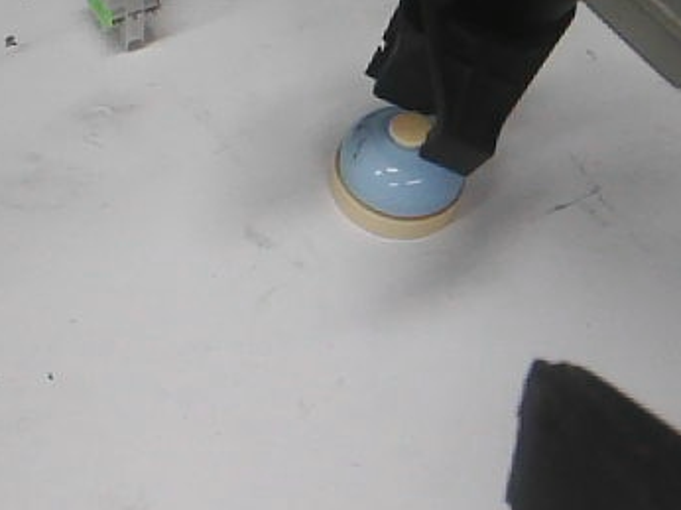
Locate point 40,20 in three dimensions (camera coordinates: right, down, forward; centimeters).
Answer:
(-15.9, -12.4, 49.4)

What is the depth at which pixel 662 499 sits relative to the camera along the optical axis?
0.290 ft

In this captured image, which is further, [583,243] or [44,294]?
[583,243]

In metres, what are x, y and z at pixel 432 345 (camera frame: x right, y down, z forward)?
(0.039, 0.039, 0.423)

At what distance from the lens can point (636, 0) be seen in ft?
1.705

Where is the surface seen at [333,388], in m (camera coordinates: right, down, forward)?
(-0.003, 0.055, 0.405)

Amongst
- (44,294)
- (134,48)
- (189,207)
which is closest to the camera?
(44,294)

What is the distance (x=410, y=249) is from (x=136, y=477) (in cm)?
16.1

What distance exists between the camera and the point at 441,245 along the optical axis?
1.485 feet

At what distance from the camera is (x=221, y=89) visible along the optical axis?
1.593 feet

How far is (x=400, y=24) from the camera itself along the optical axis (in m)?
0.363

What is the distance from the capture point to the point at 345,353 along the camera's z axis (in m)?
0.415

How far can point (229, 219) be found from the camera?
0.444 meters

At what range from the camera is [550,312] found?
441mm

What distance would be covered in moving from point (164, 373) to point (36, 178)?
118mm

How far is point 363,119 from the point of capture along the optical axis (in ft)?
1.477

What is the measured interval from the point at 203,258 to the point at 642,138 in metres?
0.233

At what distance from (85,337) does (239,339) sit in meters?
0.065

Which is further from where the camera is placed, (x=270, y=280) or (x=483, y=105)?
(x=270, y=280)

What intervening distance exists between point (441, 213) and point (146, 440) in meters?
0.168

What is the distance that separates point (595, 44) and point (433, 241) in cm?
16.6

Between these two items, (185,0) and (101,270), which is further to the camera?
(185,0)

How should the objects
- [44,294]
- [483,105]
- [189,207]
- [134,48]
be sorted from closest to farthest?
[483,105]
[44,294]
[189,207]
[134,48]
